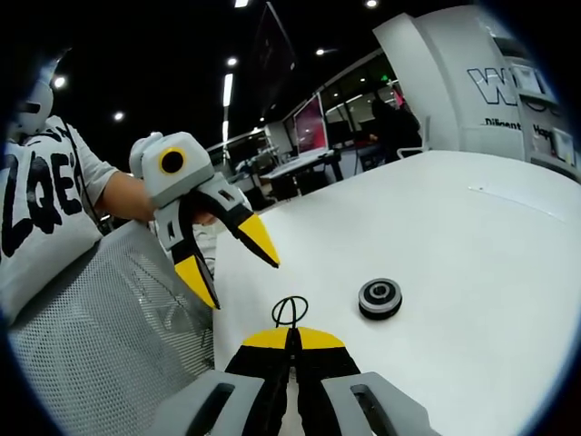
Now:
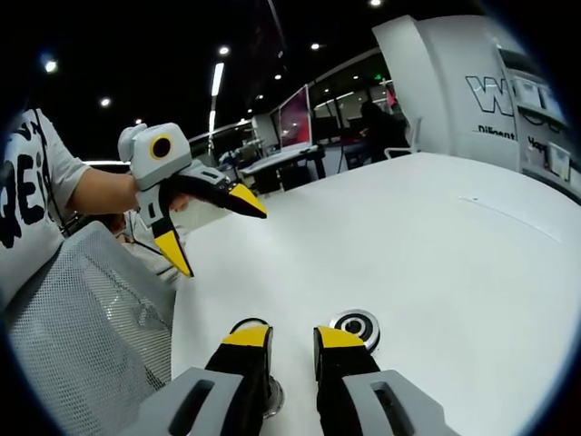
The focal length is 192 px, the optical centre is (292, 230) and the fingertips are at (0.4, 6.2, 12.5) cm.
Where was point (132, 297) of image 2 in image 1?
[167, 294]
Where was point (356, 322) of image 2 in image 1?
[382, 287]
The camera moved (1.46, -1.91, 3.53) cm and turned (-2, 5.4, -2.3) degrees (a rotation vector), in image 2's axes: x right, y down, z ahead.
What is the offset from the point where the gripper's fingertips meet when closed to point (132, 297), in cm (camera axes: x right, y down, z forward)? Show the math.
In image 1: (167, 294)
Lens distortion: too large to triangulate
Depth by eye ≈ 18.2 cm
Right of the camera ≈ -21.6 cm
Down from the camera ≈ 9.1 cm
From the fingertips = (right, down, depth) − fingertips = (-21.6, 9.1, 18.2) − (0.4, 6.2, 12.5) = (-22.0, 2.9, 5.7) cm
If I closed now, would that point be between the fingertips? no
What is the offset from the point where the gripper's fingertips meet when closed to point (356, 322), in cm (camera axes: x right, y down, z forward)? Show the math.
In image 1: (382, 287)
Lens distortion: too large to triangulate
Depth by eye ≈ 13.5 cm
Right of the camera ≈ 5.1 cm
Down from the camera ≈ 7.3 cm
From the fingertips = (right, down, depth) − fingertips = (5.1, 7.3, 13.5) − (0.4, 6.2, 12.5) = (4.7, 1.1, 1.0) cm
If I closed now, would that point be between the fingertips? maybe
